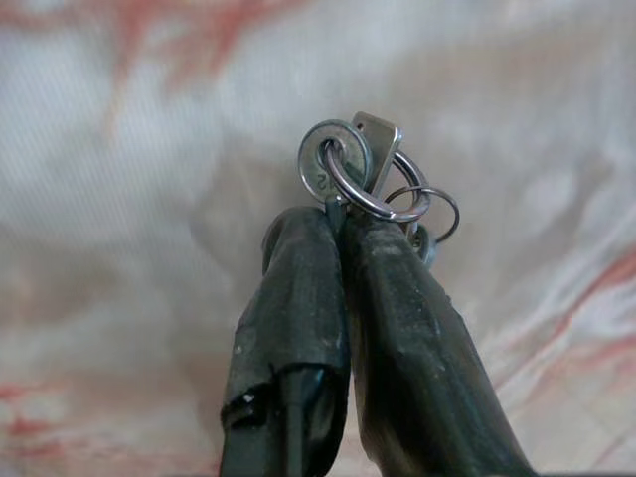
> Pick the nearer of pixel (601, 26) and pixel (499, 408).
It looks like pixel (499, 408) is nearer.
> What depth would a depth sensor at the camera report for pixel (416, 106) (millimeters)?
Close to 101 millimetres.
> Let me know the depth of pixel (130, 198). Use millimeters.
The depth is 100 millimetres.
> what is distance of pixel (453, 86) to the camera
Use millimeters.
That's 102 millimetres.
> I need the actual distance from pixel (416, 106) to pixel (127, 56), not the on-screen one. Use millimeters.
I get 67 millimetres.
> Which one is closer to the lens, pixel (568, 34) or pixel (127, 56), in this image?
Pretty sure it's pixel (127, 56).
> what is distance between pixel (601, 26) and pixel (568, 34)
Use millimeters.
Roughly 10 millimetres in a straight line.
> What's the as-the-crow-flies distance from pixel (453, 86) to pixel (499, 408) (millimeters)?
Best guess: 78 millimetres.
